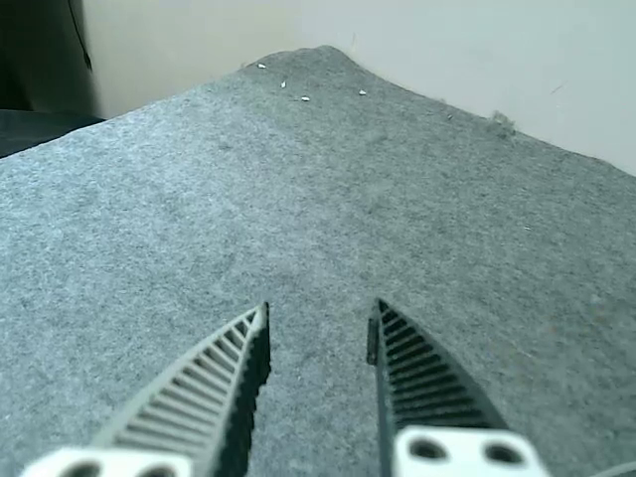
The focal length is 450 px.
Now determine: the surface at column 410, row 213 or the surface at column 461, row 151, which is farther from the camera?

surface at column 461, row 151

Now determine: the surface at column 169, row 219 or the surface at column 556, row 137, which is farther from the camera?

surface at column 556, row 137

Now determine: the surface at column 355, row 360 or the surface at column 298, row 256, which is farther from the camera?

surface at column 298, row 256

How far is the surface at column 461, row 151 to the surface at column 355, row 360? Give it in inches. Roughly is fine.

8

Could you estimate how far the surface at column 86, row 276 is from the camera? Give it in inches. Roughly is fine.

11

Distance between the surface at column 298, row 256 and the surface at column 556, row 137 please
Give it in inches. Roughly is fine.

10

